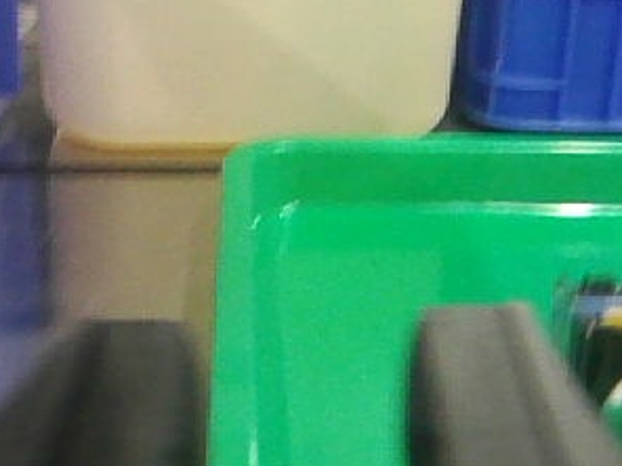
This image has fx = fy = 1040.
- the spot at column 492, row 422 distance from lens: 8.8cm.
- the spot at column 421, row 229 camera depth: 47.3cm.
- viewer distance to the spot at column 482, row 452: 8.5cm.
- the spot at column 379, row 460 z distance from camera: 32.6cm.
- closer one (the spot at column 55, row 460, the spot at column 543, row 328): The spot at column 55, row 460.
